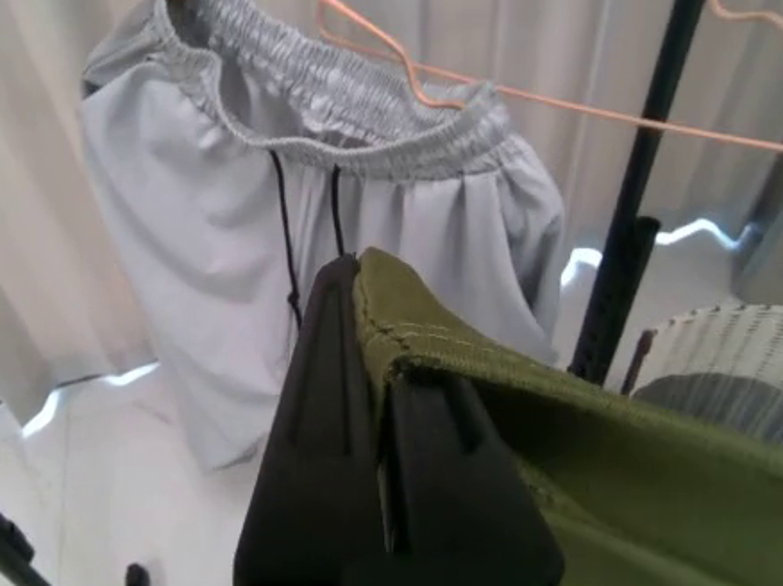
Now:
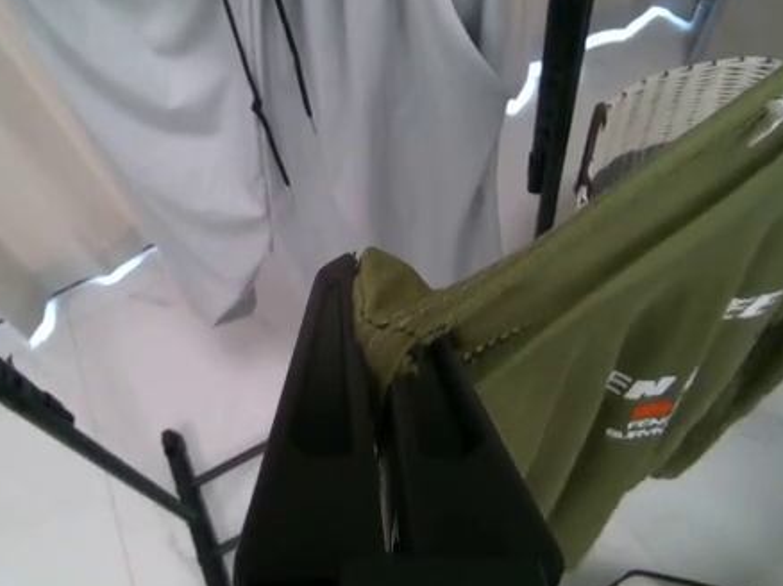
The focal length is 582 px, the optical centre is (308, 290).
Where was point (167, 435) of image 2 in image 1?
[132, 569]
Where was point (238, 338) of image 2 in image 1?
[231, 481]
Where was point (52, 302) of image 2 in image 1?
[56, 393]
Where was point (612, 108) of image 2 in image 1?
[658, 333]
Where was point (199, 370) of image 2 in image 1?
[184, 502]
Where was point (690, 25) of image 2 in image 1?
[738, 245]
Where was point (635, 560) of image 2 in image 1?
out of view
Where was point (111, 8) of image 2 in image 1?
[172, 176]
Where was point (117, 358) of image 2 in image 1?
[103, 468]
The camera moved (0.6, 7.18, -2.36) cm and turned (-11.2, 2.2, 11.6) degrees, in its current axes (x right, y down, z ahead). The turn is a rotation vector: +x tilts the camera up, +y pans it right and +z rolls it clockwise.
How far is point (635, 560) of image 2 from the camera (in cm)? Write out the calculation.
Match in image 1: out of view, so can't triangulate
Depth ~ 90.1 cm
